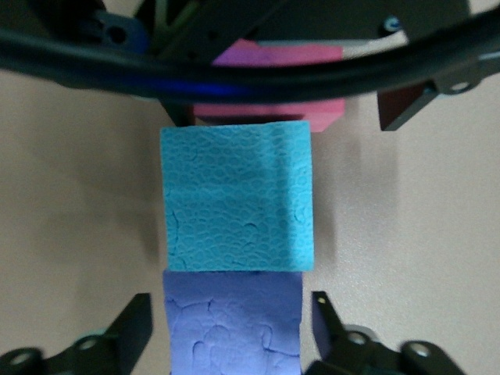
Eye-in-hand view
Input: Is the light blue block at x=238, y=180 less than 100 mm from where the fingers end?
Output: yes
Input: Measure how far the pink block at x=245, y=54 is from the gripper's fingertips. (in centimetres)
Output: around 12.2 cm
